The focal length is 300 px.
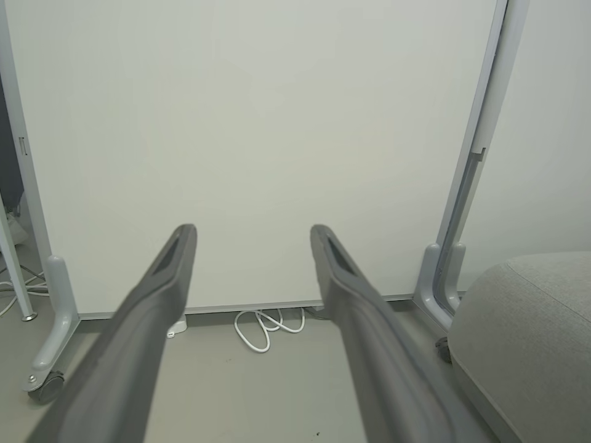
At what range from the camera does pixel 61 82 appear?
511mm

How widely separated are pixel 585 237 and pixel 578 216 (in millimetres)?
98

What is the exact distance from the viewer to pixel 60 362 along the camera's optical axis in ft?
2.146

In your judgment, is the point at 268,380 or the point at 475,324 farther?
the point at 268,380

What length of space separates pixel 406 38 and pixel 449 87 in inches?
6.08

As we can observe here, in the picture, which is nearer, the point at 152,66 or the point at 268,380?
the point at 152,66

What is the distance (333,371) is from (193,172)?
567mm

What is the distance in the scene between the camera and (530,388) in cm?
48.8

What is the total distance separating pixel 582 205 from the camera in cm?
91.9

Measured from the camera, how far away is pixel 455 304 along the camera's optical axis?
2.961 ft

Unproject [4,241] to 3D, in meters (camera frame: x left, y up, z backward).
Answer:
(0.757, -0.054, -0.694)

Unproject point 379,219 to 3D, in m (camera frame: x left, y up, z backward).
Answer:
(-0.212, 0.006, -0.792)

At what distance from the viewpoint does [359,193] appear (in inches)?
29.50

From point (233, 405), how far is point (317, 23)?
79.3cm

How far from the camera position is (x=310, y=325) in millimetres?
874

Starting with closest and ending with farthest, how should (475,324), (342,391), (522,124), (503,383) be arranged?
(503,383) → (475,324) → (342,391) → (522,124)

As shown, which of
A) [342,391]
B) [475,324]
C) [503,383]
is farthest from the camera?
[342,391]

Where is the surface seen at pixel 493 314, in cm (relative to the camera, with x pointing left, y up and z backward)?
(-35.0, -16.5, -56.9)

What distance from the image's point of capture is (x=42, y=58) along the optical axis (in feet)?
1.601

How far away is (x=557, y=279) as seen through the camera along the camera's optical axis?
20.66 inches

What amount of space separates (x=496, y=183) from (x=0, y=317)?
4.634 feet

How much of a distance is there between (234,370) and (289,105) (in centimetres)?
61.5

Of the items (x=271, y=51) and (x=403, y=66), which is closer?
(x=271, y=51)
